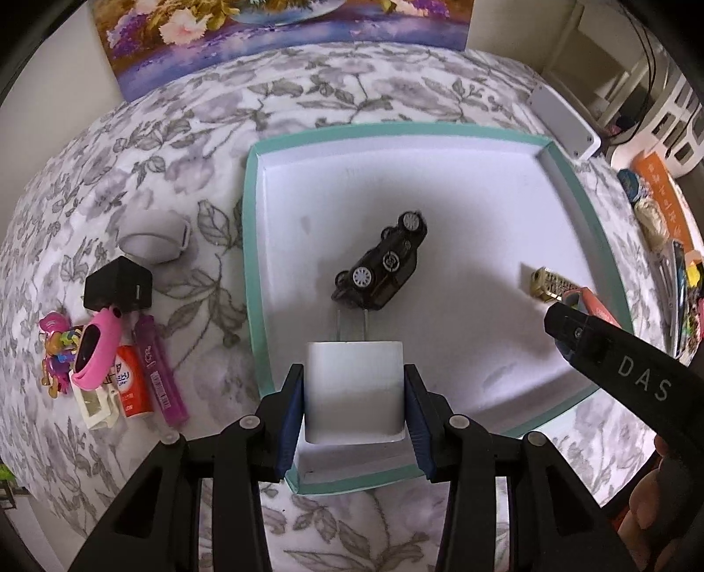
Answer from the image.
[request] Looking at this photo, what's the depth of the purple tube at column 159, row 369?
1) 7.0 centimetres
2) 14.6 centimetres
3) 30.6 centimetres
[reply] 2
[request] Length of the straight line joining the black toy car at column 383, row 263 and the white plug charger at column 354, row 396?
1) 3.3 centimetres
2) 7.1 centimetres
[reply] 2
[request] Is the separation between the grey pouch at column 152, row 235 and the camera under 9 centimetres?
1) No
2) Yes
[reply] 1
[request] What's the distance from my viewpoint to the gold patterned lighter at column 543, row 284?
1) 33.5 centimetres
2) 72.0 centimetres
3) 15.6 centimetres
[reply] 3
